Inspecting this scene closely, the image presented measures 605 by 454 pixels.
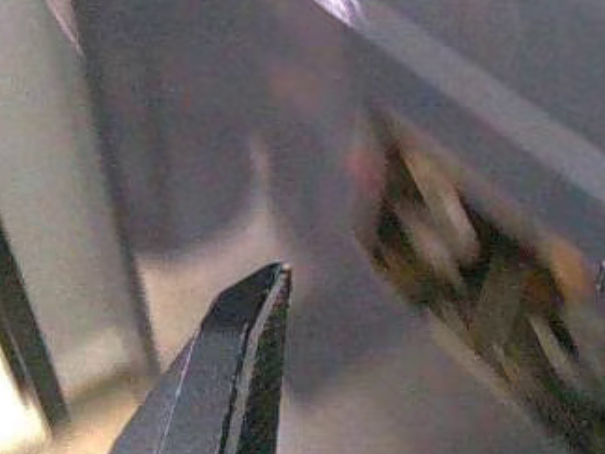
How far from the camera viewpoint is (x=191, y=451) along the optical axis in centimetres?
7.5

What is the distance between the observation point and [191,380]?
0.084 metres

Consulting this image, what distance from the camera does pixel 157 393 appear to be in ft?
0.279

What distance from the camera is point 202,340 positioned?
0.297 ft

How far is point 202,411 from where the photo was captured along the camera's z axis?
0.079m

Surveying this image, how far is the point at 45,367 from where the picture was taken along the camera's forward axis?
3.040 ft
